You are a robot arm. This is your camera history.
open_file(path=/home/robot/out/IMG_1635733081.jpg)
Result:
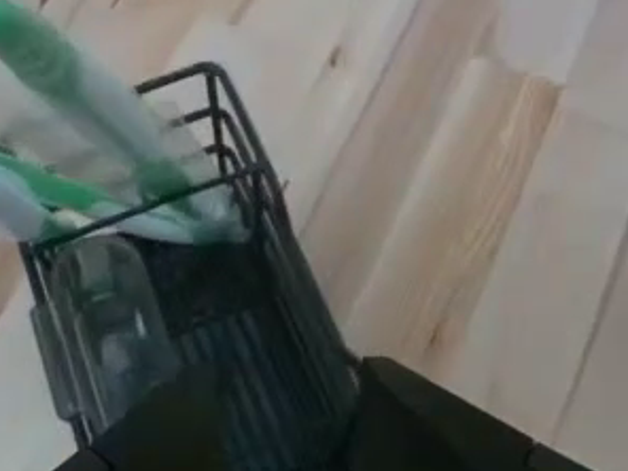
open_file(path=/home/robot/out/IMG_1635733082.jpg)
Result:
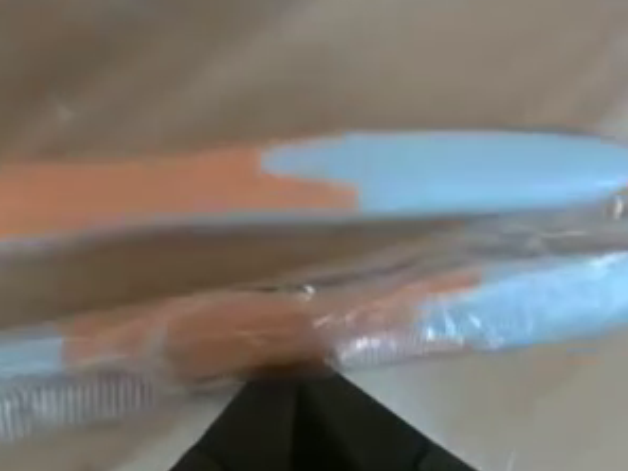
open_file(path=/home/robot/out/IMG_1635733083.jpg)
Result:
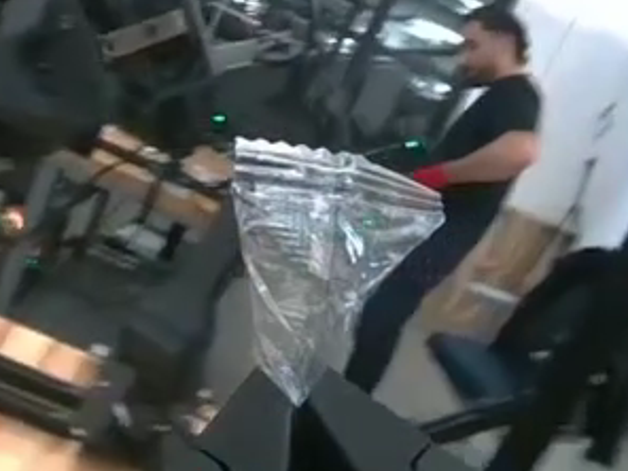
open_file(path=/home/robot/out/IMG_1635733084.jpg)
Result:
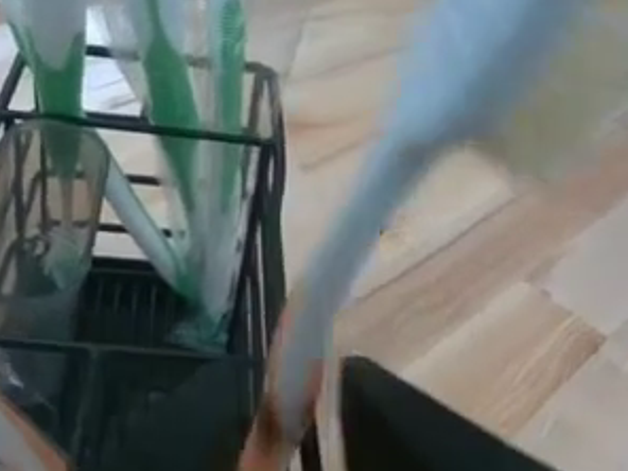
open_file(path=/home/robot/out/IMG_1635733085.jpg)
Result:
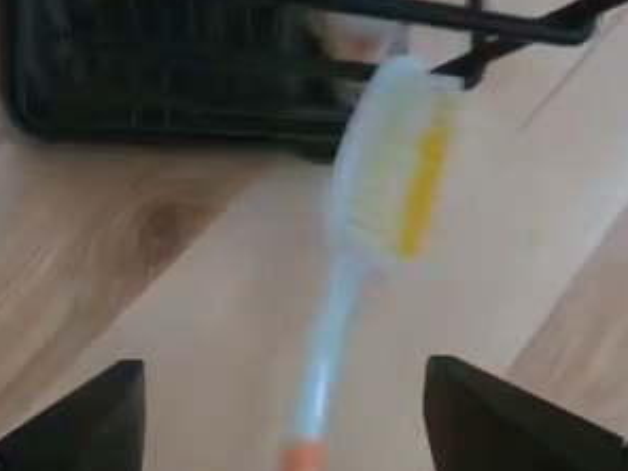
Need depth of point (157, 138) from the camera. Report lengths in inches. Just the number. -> 5.9
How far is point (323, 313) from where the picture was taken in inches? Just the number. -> 6.7
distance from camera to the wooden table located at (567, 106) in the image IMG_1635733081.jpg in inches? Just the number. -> 13.0
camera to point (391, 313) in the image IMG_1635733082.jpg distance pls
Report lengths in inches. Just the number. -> 4.0
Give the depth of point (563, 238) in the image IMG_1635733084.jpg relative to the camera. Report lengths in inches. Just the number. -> 13.4
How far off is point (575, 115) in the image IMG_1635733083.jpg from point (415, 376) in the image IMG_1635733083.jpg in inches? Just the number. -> 79.8
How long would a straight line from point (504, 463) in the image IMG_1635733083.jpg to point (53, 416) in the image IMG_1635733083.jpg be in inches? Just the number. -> 17.9
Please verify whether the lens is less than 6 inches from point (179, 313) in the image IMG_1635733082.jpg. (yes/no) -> yes
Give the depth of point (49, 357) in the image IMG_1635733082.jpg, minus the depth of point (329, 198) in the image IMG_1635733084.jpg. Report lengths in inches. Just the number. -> -9.3
